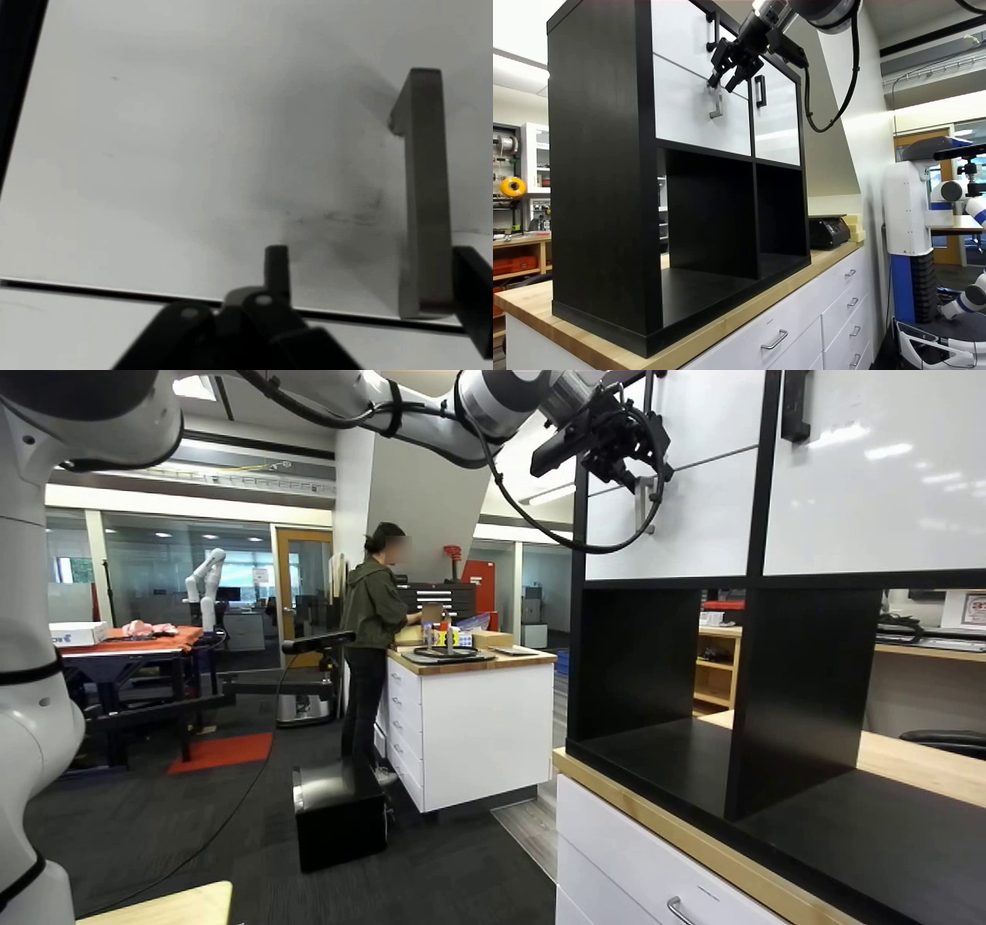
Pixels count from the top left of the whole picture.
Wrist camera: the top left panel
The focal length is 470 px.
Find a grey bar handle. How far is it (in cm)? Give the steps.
Location: (429, 185)
Opposite edges: (416, 68), (428, 318)
Span in the image = √((428 - 416)² + (318 - 68)²) = 250 px
Physical span ≈ 9.1 cm
Depth = focal length × physical span / span in the image = 470 × 9.1 / 250 = 17.1 cm
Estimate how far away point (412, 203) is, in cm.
16.2
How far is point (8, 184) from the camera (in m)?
0.191
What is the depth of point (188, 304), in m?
0.118
